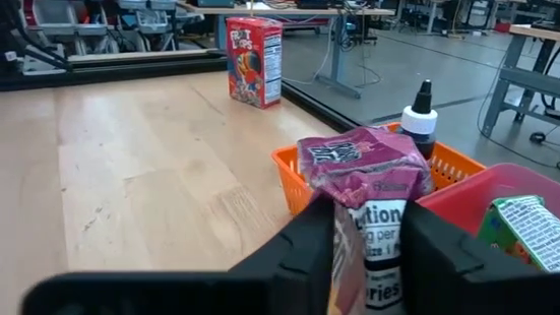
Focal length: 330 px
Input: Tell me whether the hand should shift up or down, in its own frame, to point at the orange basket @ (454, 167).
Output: The gripper should go down.
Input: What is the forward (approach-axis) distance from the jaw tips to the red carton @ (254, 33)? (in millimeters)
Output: The red carton @ (254, 33): 374 millimeters.
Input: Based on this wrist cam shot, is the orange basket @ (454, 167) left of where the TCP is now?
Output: No.
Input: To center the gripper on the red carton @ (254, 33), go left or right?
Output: Easy: left.
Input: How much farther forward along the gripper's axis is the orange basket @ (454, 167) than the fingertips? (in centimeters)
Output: About 17.9 centimeters, forward only.
